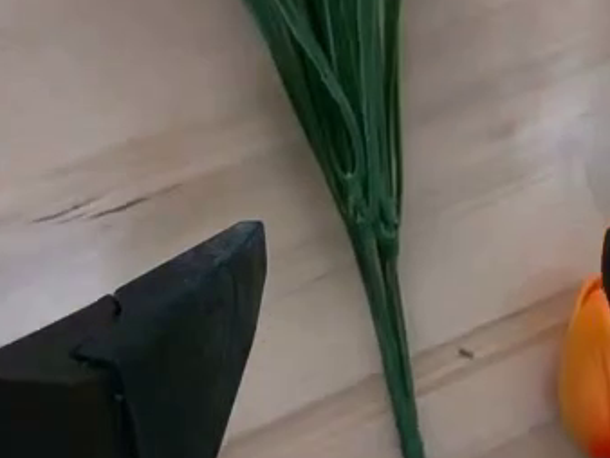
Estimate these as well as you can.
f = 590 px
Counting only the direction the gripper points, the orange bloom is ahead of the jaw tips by 0.7 cm.
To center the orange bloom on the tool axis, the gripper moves 4.0 cm to the right and 4.6 cm down.
